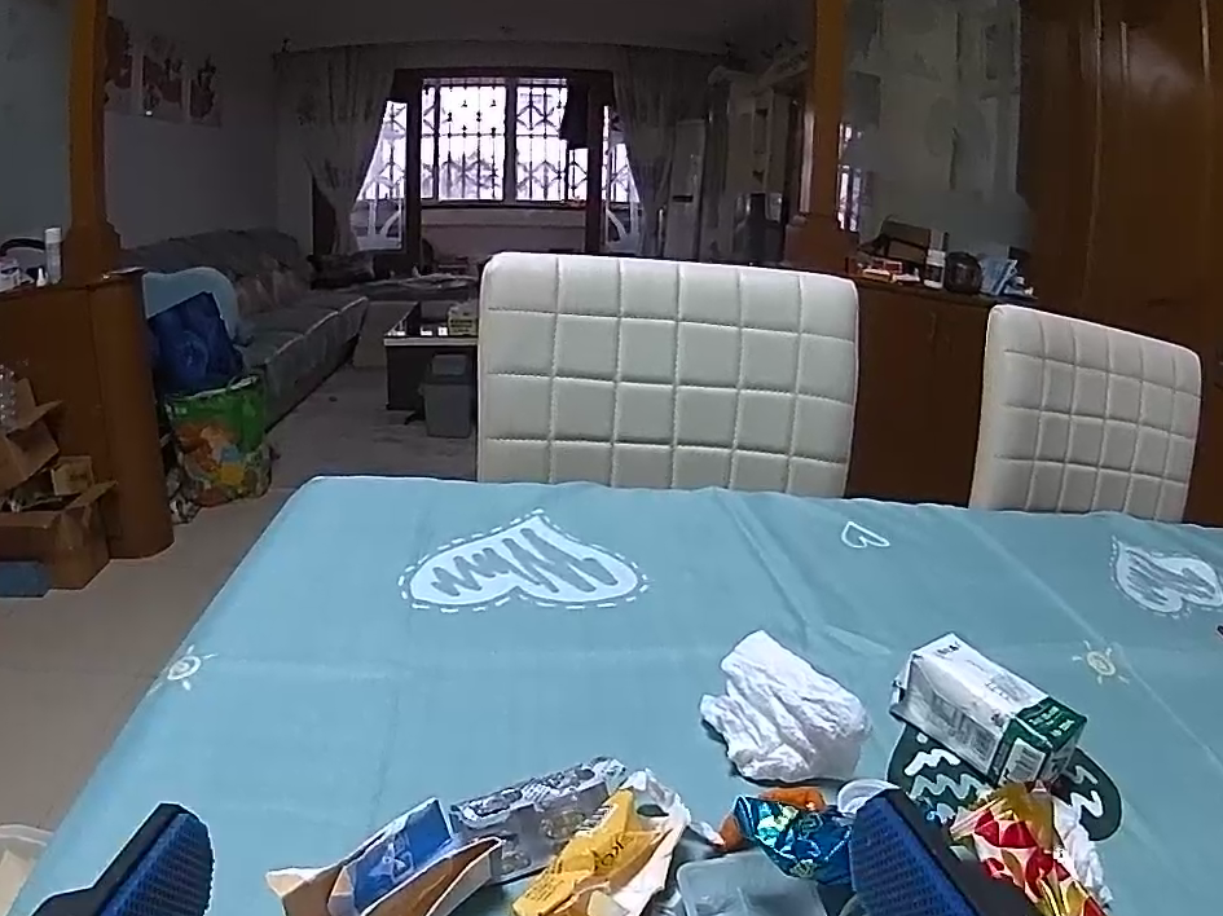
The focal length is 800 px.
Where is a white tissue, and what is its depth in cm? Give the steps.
Position in the image: (786, 723)
Opposite edges: (746, 777), (818, 672)
Apparent span = √((818 − 746)² + (777 − 672)²) = 127 px
Actual span ≈ 6.1 cm
Distance from the camera = focal length × actual span / apparent span = 800 × 6.1 / 127 = 38.4 cm
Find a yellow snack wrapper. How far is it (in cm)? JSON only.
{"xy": [584, 905], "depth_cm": 27.2}
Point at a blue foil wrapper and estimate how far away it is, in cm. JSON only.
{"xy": [806, 840], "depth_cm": 27.1}
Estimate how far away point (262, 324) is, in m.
3.843
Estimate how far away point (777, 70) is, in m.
3.687
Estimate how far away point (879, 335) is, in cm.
193.7
